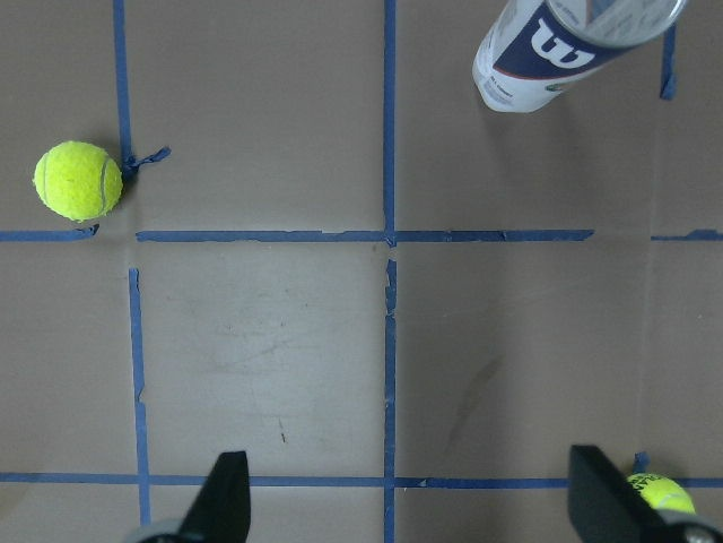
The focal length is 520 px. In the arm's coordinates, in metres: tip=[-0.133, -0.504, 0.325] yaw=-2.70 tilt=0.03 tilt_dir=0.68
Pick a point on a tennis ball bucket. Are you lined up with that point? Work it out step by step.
Tennis ball bucket: at (555, 50)
Where the gripper would land: (386, 295)
Offset right in the image ≈ 0.090 m
Offset up in the image ≈ 0.165 m
Image right, in the arm's axes = (cos(yaw), sin(yaw)) = (cos(-2.70), sin(-2.70)) = (-0.904, -0.427)
Image up, in the arm's axes = (-sin(yaw), cos(yaw)) = (0.427, -0.904)
Move = offset right · image right + offset up · image up = 0.090 · (-0.904, -0.427) + 0.165 · (0.427, -0.904) = (-0.011, -0.188) m
New position = tip + move = (-0.133, -0.504) + (-0.011, -0.188) = (-0.144, -0.692) m
Length of the move = √((-0.011)² + (-0.188)²) = 0.188 m
Lined up (within 0.02 m)? 0.188 ≥ 0.02, so no
